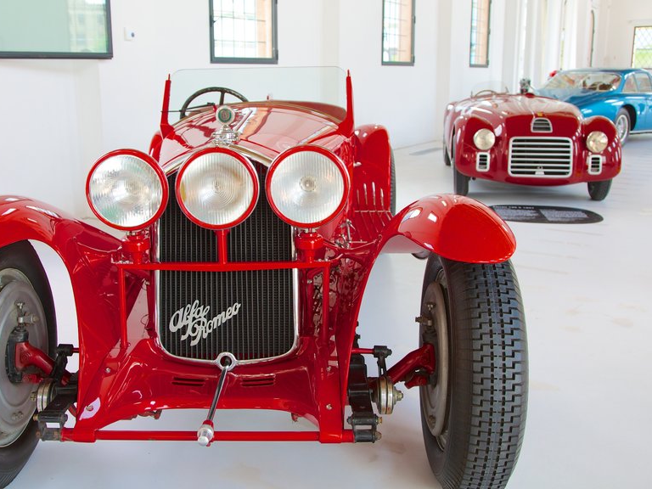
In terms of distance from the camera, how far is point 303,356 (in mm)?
2003

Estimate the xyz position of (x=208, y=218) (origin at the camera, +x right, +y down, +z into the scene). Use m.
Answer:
(-0.32, -0.07, 1.76)

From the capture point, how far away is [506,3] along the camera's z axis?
1470cm

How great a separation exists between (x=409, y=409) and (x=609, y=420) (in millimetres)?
673

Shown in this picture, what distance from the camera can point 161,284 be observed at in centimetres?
197

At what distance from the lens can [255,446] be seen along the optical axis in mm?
2092

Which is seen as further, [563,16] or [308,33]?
[563,16]

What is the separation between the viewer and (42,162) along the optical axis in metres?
5.02

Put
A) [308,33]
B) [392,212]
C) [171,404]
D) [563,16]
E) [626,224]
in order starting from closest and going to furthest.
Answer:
[171,404], [392,212], [626,224], [308,33], [563,16]

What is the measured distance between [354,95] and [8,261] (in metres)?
7.21

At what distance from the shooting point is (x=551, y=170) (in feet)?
18.6

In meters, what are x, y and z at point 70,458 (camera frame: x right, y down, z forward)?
(-0.81, 0.67, 2.01)

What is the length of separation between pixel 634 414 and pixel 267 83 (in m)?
2.04

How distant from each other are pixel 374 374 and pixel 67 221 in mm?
1280

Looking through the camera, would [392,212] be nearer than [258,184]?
No

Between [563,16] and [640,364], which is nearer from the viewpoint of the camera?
[640,364]

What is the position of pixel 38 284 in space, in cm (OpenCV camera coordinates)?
(-91, 13, 202)

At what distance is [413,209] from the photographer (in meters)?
1.90

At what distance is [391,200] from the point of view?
4.27 metres

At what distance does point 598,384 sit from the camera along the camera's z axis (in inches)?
99.0

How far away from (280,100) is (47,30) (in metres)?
2.70

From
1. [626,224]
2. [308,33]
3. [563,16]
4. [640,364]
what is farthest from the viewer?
[563,16]

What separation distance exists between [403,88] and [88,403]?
366 inches
